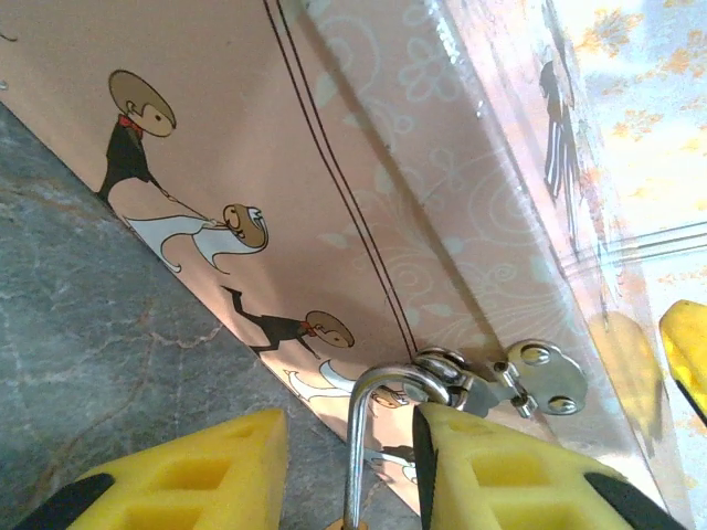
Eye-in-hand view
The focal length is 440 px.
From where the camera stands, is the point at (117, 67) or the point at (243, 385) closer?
the point at (117, 67)
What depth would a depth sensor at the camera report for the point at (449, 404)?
9 centimeters
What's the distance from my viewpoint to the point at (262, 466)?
7 centimeters
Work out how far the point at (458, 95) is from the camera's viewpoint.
5 centimeters
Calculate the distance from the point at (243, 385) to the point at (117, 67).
8 centimeters
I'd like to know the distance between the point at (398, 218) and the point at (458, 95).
2 centimeters
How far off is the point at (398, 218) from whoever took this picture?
7 centimeters
